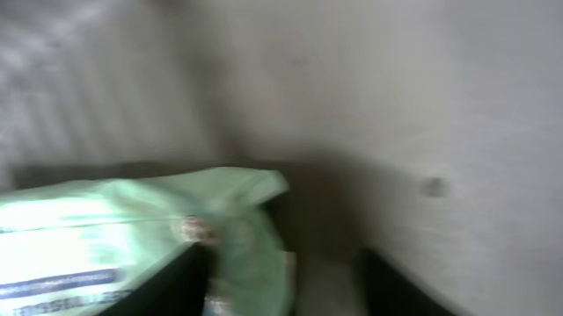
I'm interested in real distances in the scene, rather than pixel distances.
| range the point at x=44, y=265 to the point at x=164, y=286 | 0.092 m |
| distant one of the point at x=308, y=139, the point at x=164, y=286 | The point at x=308, y=139 |
| farther item, the point at x=59, y=134 vs the point at x=44, y=265 | The point at x=59, y=134 |
| the point at x=172, y=132 camera range | 0.134 m |
| viewer distance to the point at x=270, y=64 | 0.120 m |
| the point at x=123, y=105 depth | 0.138 m |
